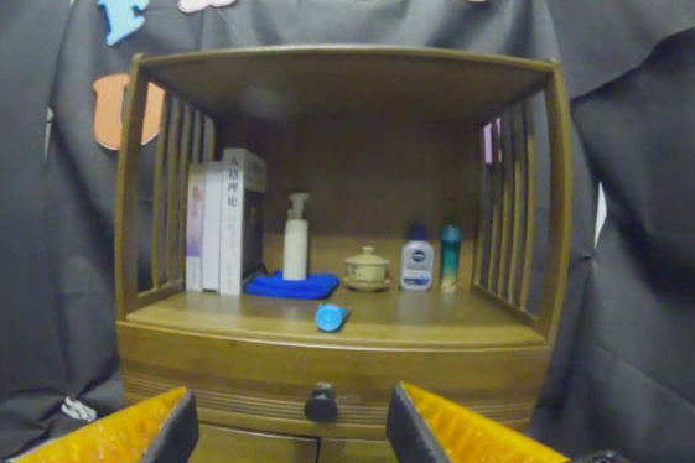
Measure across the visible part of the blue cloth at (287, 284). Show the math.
True size ~ 15.0 cm
Endpoints: (247, 284), (336, 286)
Apparent size = sqrt((336 - 247)**2 + (286 - 284)**2) = 89 px
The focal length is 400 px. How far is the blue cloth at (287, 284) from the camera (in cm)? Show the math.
Depth = focal length * true size / apparent size = 400 * 15.0 / 89 = 67.4 cm
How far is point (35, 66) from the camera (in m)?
1.008
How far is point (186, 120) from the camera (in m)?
0.635
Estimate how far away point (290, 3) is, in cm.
116.9
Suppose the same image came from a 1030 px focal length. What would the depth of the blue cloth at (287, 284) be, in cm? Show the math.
Depth = focal length * true size / apparent size = 1030 * 15.0 / 89 = 173.6 cm
